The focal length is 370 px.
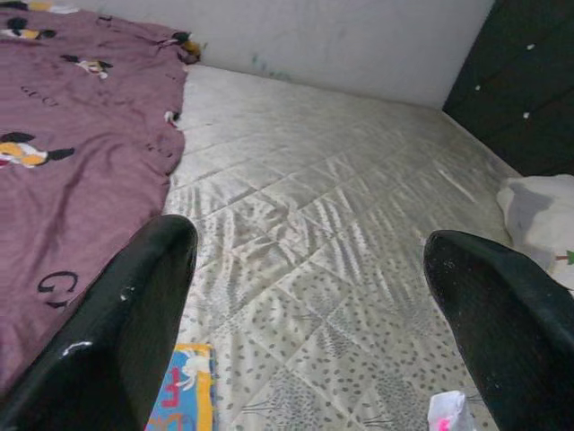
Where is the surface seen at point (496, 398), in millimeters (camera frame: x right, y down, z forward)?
(41, 36, 72)

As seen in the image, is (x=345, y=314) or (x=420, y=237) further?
(x=420, y=237)

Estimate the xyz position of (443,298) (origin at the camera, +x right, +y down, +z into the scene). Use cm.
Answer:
(3.9, 2.1, 9.3)

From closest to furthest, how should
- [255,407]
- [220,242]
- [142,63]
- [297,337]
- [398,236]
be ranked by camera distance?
[255,407] → [297,337] → [220,242] → [398,236] → [142,63]

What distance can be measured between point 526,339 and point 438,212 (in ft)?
2.889

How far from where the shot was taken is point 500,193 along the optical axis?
3.223 ft

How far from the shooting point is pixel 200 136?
0.896 metres

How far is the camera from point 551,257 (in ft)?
2.154

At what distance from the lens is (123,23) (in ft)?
3.914

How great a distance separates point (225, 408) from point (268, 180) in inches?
19.58

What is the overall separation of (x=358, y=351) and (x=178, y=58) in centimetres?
110.7

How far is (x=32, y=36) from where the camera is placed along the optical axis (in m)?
1.019

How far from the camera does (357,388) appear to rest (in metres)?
0.466

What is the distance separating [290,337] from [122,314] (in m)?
0.470

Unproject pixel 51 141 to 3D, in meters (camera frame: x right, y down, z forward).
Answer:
(-0.459, -0.143, 0.700)

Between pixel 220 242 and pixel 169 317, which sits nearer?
pixel 169 317

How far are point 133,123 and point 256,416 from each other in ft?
2.216

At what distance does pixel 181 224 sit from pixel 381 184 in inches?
34.39

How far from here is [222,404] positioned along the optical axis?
1.358 feet

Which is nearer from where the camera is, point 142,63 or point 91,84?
point 91,84

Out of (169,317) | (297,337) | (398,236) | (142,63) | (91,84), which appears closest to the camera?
(169,317)

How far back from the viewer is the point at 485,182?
1097mm

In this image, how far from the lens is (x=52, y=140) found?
70.4 cm
